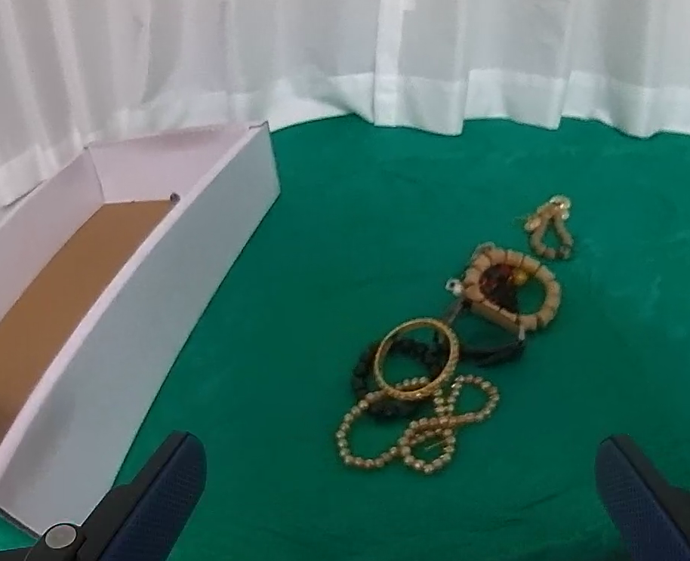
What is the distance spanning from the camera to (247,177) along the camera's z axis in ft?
1.65

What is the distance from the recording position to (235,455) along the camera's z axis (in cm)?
30.9

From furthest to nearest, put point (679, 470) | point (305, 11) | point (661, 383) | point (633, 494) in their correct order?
point (305, 11)
point (661, 383)
point (679, 470)
point (633, 494)

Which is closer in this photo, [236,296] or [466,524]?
[466,524]

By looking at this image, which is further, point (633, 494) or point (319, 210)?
point (319, 210)

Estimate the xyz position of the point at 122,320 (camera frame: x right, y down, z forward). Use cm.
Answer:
(-16.6, 2.8, 31.8)

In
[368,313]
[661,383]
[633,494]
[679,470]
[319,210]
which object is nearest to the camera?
[633,494]

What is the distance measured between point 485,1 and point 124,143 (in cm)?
56.5

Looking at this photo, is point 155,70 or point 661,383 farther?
point 155,70

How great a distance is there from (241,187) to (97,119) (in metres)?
0.45

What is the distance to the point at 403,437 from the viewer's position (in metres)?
0.30

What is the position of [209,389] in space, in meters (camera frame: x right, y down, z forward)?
(-0.111, 0.087, 0.360)

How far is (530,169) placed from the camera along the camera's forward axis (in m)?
0.58

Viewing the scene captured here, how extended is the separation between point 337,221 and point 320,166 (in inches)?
5.85

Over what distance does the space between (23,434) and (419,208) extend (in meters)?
0.46

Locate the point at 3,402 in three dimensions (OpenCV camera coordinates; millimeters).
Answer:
(-358, 117, 376)

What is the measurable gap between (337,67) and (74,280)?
1.665ft

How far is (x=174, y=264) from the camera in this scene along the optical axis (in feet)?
1.26

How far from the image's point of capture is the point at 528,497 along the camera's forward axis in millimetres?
251

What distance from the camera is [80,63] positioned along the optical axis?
2.142ft

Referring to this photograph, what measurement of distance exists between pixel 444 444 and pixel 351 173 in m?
0.42

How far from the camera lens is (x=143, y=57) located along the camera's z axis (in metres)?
0.66

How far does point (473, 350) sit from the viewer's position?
34.7 cm
